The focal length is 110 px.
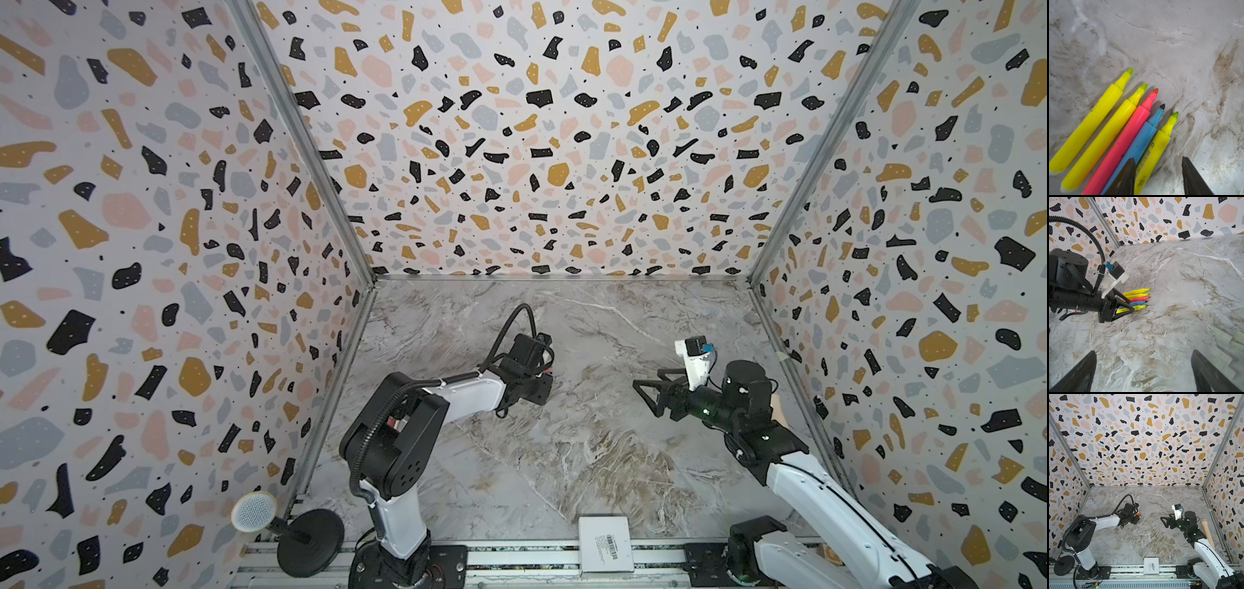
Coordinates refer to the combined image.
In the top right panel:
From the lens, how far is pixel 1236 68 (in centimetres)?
13.1

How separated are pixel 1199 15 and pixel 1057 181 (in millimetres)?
249

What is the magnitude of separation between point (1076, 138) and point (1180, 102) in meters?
0.11

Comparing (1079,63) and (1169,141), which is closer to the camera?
(1169,141)

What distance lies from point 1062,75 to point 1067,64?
0.01 metres

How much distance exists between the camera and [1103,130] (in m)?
0.11

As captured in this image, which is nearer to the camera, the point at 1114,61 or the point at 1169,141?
the point at 1169,141

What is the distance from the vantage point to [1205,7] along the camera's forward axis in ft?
0.49

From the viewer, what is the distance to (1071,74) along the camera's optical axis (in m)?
0.14

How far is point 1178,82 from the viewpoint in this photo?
132 mm

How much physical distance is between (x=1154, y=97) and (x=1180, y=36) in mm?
87

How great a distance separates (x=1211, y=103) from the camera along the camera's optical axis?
0.12 meters

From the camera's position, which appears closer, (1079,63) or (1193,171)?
(1193,171)

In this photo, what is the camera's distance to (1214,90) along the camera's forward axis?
12.7cm

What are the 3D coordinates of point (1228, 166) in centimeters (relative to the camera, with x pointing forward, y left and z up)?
(11.1, -9.3, -7.3)

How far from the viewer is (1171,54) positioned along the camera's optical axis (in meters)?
0.14

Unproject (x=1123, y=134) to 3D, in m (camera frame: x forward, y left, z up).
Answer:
(0.111, 0.022, -0.034)
